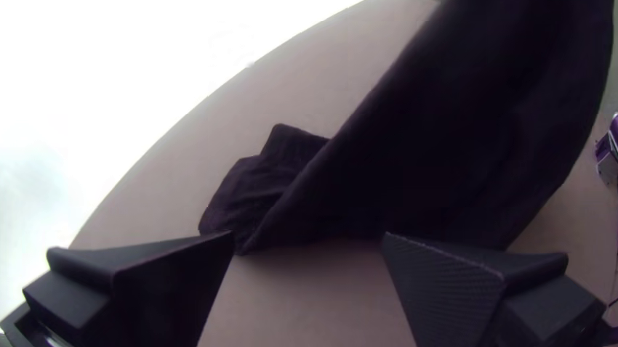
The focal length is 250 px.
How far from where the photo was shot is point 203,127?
32.2 cm

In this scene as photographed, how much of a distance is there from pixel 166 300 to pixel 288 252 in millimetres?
183

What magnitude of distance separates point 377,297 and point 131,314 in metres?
0.209

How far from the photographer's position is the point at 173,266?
61mm

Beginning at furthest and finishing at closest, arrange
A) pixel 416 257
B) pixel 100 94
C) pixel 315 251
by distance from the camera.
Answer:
pixel 100 94 → pixel 315 251 → pixel 416 257

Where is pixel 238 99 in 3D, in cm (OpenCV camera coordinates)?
(-10.1, -10.7, 34.3)

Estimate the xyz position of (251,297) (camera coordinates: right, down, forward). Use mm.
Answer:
(-54, 118, 213)

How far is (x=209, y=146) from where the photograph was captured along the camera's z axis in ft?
1.002

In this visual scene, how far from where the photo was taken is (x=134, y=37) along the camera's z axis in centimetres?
28.2

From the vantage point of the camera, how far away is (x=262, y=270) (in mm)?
226

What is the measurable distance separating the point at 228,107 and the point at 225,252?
28.3 centimetres

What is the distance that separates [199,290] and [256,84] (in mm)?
334

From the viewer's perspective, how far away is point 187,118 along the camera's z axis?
33.4 cm

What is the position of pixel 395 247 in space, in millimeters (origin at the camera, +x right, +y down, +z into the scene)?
(36, 30, 96)

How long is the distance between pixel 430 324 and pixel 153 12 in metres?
0.473

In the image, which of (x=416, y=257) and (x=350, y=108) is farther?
(x=350, y=108)

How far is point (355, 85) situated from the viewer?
33.9 cm

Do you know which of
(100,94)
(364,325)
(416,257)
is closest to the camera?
(416,257)

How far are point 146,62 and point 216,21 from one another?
15.1 centimetres

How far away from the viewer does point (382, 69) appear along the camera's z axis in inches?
13.98

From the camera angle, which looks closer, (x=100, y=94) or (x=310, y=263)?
(x=310, y=263)

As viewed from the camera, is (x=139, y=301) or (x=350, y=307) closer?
(x=139, y=301)

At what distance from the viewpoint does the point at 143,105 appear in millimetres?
368
